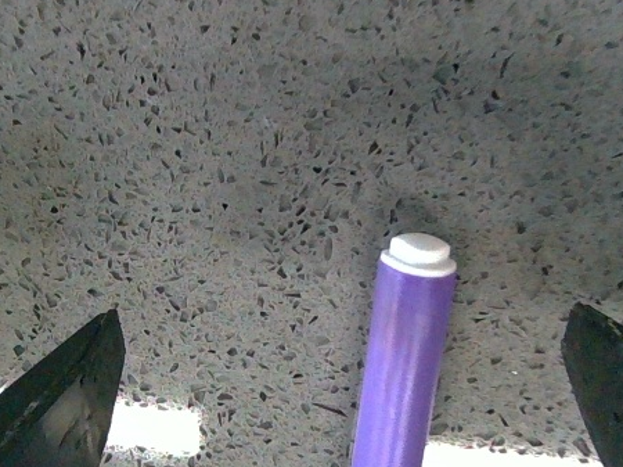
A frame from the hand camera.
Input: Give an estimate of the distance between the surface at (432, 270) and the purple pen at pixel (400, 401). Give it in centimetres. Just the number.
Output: 2.9
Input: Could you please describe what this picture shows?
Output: A purple cylindrical object with a white end, resembling a marker or pen, lies on a speckled grey surface, with dark gripper fingers visible at the lower left and right edges.
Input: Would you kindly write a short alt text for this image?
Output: Purple cylinder with a white tip on a speckled grey surface between two dark gripper fingers.
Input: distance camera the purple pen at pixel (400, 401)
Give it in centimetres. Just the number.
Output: 11.5
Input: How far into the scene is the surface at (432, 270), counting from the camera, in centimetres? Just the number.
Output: 10.6
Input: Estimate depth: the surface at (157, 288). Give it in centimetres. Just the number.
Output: 12.6
